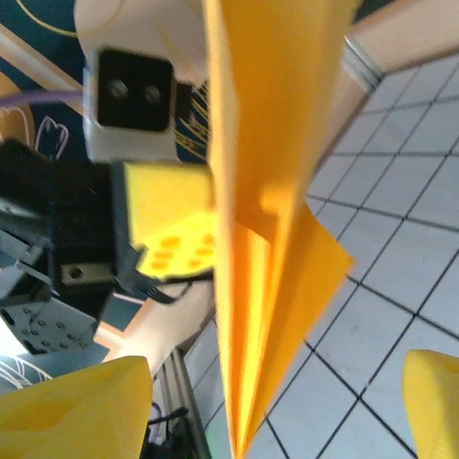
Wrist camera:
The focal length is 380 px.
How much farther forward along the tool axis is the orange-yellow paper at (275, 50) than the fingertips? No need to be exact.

0.05 metres.

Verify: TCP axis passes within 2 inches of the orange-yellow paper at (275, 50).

No.

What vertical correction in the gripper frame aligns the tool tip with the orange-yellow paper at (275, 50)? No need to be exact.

Up: 0.07 metres.

